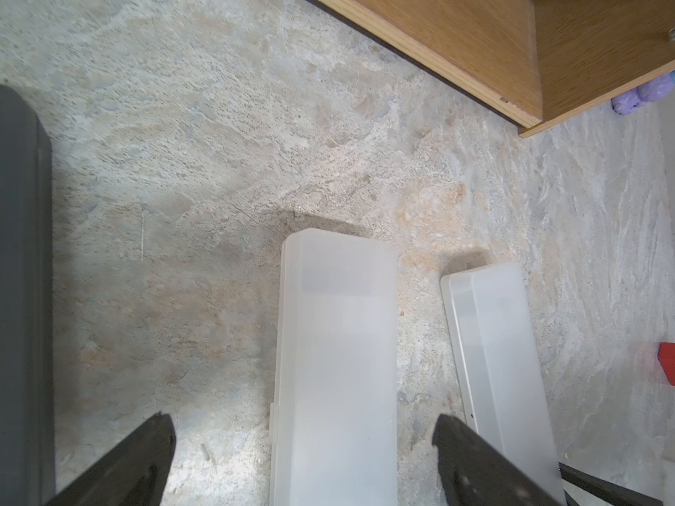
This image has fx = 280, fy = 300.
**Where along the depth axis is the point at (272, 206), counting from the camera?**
6.4 inches

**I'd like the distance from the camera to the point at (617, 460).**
13.5 inches

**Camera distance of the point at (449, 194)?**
9.8 inches

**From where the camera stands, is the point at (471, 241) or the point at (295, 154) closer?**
the point at (295, 154)

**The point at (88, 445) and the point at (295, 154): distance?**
6.6 inches

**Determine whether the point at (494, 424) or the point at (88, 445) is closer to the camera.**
the point at (88, 445)

